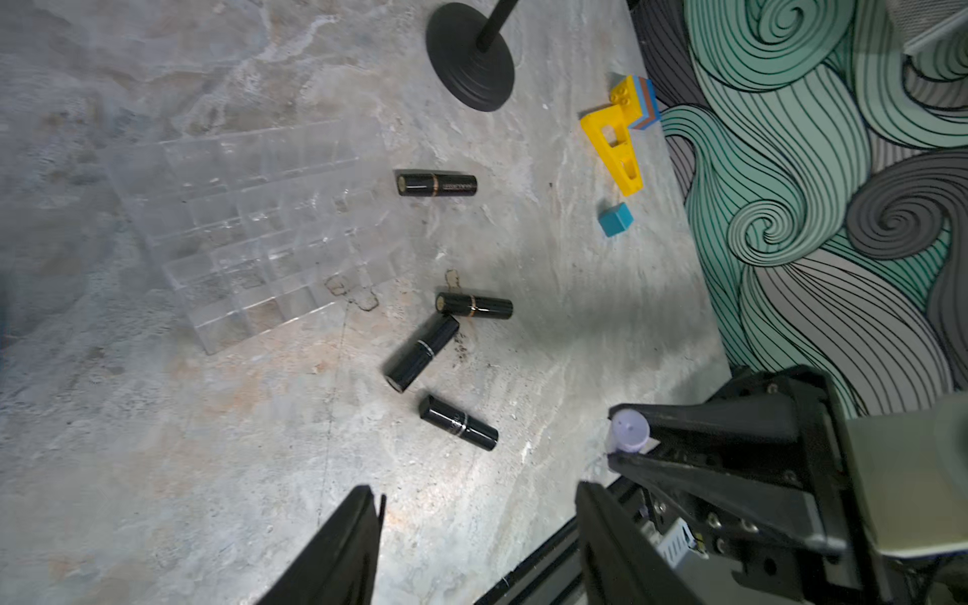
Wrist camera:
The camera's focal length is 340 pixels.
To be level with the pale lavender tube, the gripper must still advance 3.1 inches.
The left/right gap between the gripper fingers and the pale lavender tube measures 3.3 inches right.
